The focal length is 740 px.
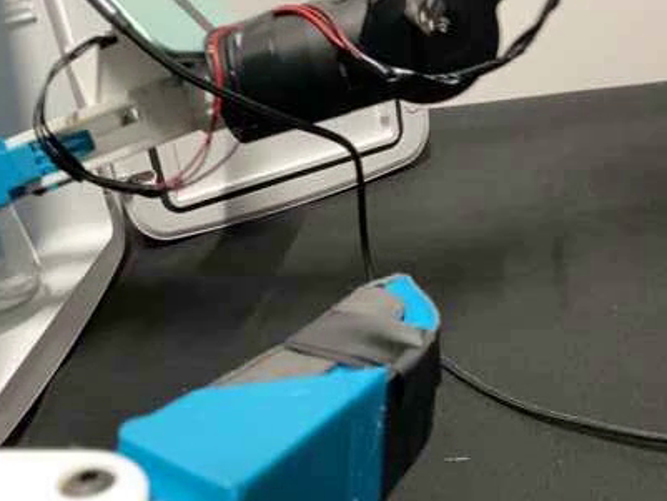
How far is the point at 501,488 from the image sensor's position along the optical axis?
292mm

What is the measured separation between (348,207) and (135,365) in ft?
0.727

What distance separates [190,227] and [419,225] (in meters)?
0.176

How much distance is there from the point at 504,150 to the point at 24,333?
0.399m

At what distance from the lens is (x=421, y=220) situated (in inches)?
20.70

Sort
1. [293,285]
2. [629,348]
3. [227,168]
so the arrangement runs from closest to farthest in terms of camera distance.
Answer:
[629,348] < [293,285] < [227,168]

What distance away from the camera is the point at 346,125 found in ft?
1.976

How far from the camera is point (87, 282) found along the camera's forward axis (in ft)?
1.573

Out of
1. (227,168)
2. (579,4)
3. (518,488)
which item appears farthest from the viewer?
(579,4)

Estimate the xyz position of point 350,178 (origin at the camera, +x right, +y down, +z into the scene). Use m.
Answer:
(0.013, -0.058, 0.603)

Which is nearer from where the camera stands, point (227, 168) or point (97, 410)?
point (97, 410)

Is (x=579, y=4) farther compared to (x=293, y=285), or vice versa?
(x=579, y=4)

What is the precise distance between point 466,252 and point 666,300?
0.392 ft

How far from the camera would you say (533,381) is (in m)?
0.347

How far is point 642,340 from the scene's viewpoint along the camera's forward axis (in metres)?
0.362

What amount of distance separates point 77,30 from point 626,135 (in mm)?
424

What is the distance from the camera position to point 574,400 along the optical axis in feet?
1.085

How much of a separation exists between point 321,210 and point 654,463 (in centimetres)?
33.1

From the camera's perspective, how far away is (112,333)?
453mm

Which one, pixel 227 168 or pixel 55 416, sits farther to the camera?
pixel 227 168

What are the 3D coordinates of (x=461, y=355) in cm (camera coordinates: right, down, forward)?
(6.3, 5.2, 37.4)

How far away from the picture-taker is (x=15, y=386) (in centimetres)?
37.2

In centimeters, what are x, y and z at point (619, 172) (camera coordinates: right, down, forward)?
(20.3, -5.6, 54.4)
